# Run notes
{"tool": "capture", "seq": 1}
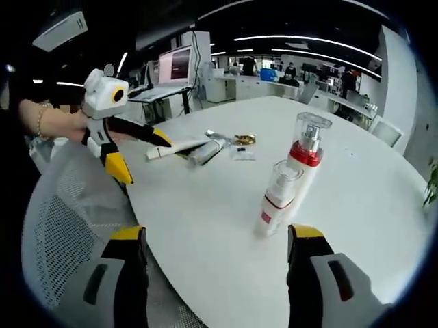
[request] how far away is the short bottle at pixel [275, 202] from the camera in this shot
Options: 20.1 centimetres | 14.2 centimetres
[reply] 14.2 centimetres
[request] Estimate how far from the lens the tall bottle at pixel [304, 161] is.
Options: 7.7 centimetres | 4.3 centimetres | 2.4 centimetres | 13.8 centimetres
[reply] 13.8 centimetres
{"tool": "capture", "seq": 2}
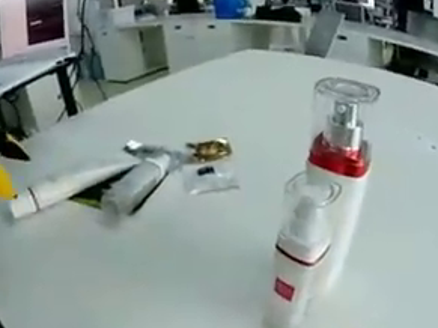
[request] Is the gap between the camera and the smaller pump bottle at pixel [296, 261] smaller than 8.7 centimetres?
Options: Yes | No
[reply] No
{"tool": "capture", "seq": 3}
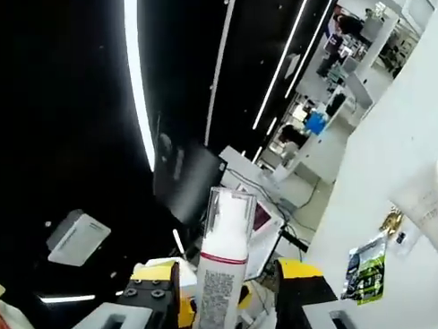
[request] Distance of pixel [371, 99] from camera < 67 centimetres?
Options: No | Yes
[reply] No
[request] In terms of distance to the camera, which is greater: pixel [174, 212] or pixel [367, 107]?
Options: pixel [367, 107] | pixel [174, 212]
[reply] pixel [367, 107]
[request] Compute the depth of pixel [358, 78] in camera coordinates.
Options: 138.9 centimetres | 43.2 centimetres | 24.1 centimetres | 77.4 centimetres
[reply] 138.9 centimetres
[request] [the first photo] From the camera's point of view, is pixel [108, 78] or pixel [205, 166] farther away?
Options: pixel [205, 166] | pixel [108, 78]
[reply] pixel [205, 166]
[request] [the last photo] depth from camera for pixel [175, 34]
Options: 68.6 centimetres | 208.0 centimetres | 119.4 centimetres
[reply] 208.0 centimetres
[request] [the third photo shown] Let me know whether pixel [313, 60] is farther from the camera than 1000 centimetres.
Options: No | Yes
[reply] No
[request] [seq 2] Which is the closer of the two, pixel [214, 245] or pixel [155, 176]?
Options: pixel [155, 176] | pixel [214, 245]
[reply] pixel [214, 245]
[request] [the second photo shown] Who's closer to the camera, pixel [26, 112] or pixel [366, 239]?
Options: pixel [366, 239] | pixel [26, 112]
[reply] pixel [366, 239]
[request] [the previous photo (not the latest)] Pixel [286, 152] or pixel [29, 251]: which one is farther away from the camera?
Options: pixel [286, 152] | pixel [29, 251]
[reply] pixel [286, 152]
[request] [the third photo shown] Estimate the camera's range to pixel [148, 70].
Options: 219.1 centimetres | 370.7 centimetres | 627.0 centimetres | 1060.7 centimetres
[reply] 219.1 centimetres
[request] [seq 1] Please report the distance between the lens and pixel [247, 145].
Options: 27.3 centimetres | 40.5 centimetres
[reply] 40.5 centimetres
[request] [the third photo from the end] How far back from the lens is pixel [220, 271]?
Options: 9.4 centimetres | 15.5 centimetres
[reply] 15.5 centimetres
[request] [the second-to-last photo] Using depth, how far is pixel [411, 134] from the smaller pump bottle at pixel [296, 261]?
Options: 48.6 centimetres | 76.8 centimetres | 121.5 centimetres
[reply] 48.6 centimetres
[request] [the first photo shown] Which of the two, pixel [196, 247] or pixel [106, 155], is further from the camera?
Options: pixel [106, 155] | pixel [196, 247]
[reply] pixel [196, 247]
